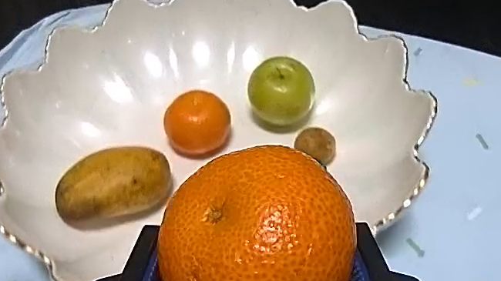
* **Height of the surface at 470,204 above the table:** 0.000 m
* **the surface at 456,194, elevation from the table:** 0.000 m
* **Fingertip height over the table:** 0.136 m
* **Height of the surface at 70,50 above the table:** 0.061 m
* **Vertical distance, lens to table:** 0.249 m
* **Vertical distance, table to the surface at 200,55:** 0.026 m
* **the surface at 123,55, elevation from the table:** 0.041 m
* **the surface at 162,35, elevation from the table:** 0.044 m
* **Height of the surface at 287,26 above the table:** 0.046 m
